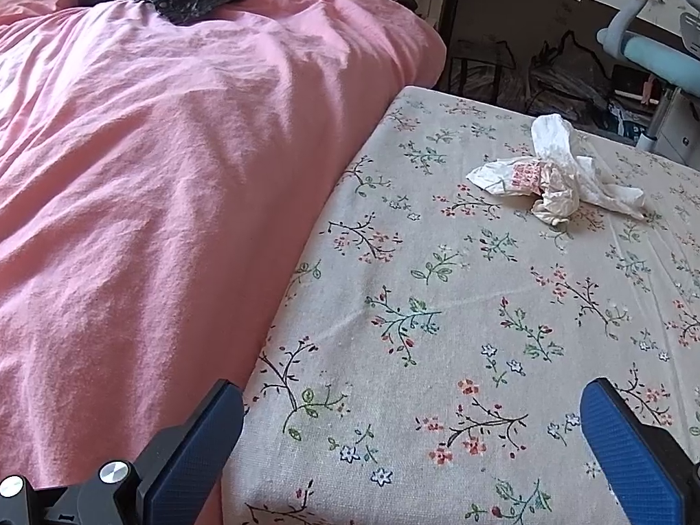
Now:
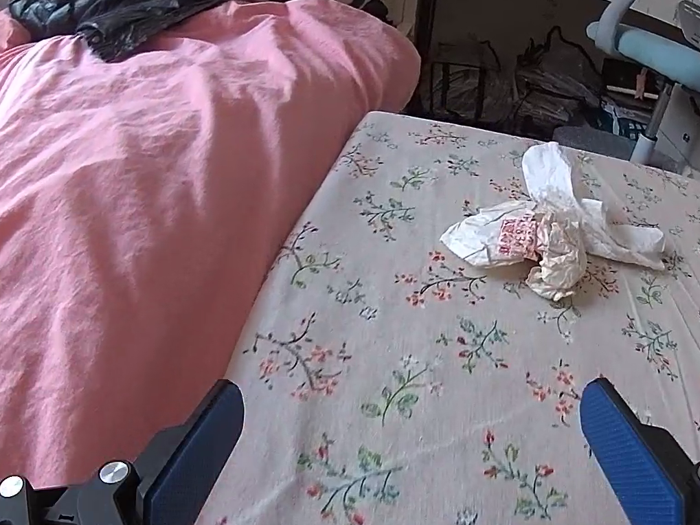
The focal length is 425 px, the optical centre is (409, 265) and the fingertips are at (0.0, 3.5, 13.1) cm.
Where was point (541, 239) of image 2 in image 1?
[544, 178]
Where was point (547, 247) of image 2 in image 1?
[548, 184]
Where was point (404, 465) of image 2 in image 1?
[442, 310]
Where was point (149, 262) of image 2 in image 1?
[253, 160]
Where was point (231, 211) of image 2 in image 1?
[307, 142]
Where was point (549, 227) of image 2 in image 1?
[550, 170]
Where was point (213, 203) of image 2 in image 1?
[296, 131]
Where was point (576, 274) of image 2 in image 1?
[569, 207]
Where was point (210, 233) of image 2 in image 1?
[295, 151]
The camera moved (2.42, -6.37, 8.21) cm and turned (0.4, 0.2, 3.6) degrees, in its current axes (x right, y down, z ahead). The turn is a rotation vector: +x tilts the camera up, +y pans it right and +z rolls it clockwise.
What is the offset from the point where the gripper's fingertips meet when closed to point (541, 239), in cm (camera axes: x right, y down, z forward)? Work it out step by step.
Match in image 1: (544, 178)
Lens distortion: too large to triangulate
Depth ≈ 27.4 cm
Right of the camera ≈ 8.8 cm
Down from the camera ≈ -1.8 cm
Offset = (right, down, depth) - fingertips = (8.8, -1.8, 27.4) - (0.0, 3.5, 13.1) = (8.8, -5.3, 14.3) cm
Between the fingers? no
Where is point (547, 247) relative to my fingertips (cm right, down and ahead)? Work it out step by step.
Match in image 1: (548, 184)
Lens distortion: too large to triangulate
Depth ≈ 27.0 cm
Right of the camera ≈ 9.1 cm
Down from the camera ≈ -1.2 cm
Offset = (right, down, depth) - fingertips = (9.1, -1.2, 27.0) - (0.0, 3.5, 13.1) = (9.1, -4.7, 13.9) cm
Between the fingers? no
